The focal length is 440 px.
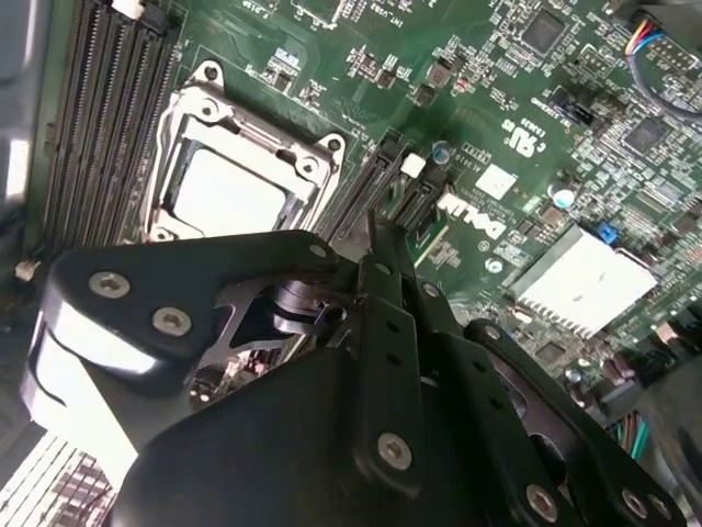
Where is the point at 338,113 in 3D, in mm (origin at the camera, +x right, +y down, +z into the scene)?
(-4, -59, 175)

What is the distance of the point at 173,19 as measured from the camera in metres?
0.161

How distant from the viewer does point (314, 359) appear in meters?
0.087

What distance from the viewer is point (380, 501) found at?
0.061m

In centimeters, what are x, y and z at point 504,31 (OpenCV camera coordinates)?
(5.5, -8.1, 15.3)

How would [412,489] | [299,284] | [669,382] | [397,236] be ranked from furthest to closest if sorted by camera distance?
1. [669,382]
2. [397,236]
3. [299,284]
4. [412,489]

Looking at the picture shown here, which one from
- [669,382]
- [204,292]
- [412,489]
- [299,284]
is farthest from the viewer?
[669,382]

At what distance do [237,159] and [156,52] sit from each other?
0.164 ft

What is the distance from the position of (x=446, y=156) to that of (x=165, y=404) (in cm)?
13.9

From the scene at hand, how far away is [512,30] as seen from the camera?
6.02 inches

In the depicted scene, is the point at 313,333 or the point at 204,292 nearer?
the point at 204,292

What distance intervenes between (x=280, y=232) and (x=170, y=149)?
0.099 metres

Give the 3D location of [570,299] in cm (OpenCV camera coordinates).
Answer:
(10.2, 1.8, 19.9)

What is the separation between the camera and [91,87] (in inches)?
6.97

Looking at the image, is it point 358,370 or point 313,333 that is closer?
point 358,370

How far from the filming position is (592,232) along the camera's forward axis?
0.190 meters

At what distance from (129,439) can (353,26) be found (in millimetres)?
149

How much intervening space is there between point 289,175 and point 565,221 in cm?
12.2

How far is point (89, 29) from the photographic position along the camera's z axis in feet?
0.539

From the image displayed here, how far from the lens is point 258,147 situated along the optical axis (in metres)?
0.180

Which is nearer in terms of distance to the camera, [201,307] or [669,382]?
[201,307]

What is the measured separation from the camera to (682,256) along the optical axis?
193mm

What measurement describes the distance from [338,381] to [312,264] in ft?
0.127
